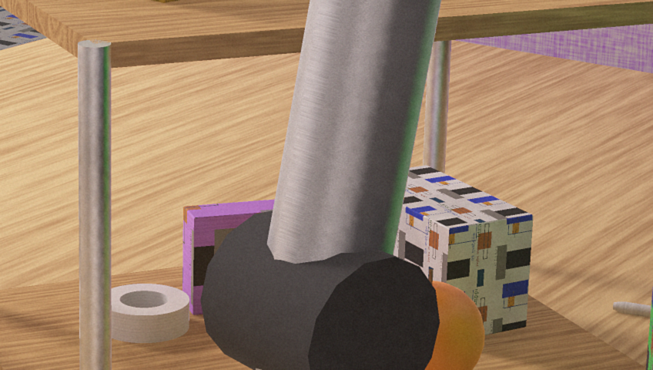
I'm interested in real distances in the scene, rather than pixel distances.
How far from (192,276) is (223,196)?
1.006 feet

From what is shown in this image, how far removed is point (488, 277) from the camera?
1280 mm

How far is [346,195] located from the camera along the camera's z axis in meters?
0.856

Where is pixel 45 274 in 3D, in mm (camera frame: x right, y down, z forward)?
(-203, 65, 1417)

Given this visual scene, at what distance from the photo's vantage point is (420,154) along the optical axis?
174.4cm

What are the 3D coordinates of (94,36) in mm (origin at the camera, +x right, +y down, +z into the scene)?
(-120, -76, 1012)

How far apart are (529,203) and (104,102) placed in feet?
2.226

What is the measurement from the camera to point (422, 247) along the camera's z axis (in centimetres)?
128.1

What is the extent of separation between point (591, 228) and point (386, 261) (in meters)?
0.726

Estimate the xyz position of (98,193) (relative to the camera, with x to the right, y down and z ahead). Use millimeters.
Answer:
(-117, 5, 1013)

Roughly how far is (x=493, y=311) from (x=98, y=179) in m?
0.371

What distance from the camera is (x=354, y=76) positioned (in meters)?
0.846

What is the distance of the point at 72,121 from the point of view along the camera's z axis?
1813 mm

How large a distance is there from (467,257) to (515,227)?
0.133 feet

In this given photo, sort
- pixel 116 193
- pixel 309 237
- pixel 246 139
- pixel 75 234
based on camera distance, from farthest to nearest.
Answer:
pixel 246 139 > pixel 116 193 > pixel 75 234 > pixel 309 237

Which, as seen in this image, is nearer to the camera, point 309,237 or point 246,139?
point 309,237

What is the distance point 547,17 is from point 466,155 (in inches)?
25.01

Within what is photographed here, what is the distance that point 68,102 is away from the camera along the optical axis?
187.8cm

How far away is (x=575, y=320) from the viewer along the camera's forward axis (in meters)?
1.362

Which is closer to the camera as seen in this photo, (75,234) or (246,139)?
(75,234)

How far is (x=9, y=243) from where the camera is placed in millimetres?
1481

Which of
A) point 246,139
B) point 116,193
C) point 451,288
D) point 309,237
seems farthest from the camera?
point 246,139
